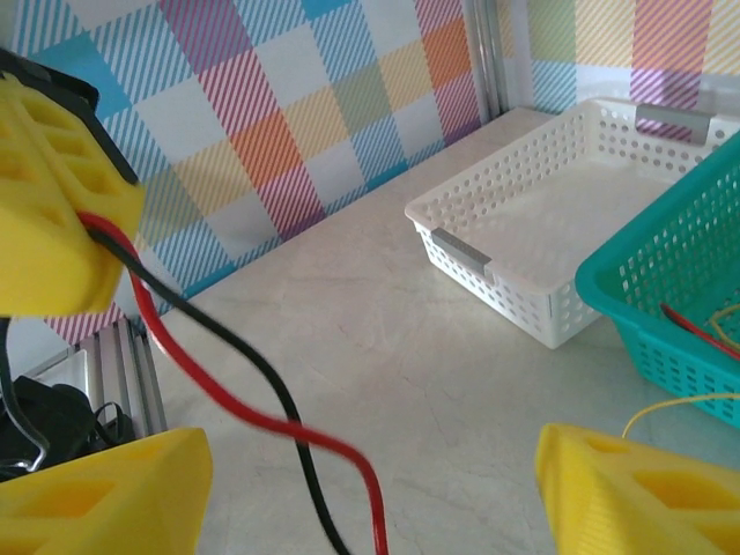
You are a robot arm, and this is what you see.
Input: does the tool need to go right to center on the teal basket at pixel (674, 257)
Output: yes
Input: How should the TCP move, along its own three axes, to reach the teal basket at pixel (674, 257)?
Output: 24.2 centimeters right, 6.9 centimeters down and 26.0 centimeters forward
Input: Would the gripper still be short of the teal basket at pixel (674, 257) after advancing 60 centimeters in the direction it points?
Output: no
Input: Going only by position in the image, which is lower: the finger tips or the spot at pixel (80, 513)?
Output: the spot at pixel (80, 513)
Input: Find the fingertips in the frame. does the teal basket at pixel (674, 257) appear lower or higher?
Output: higher
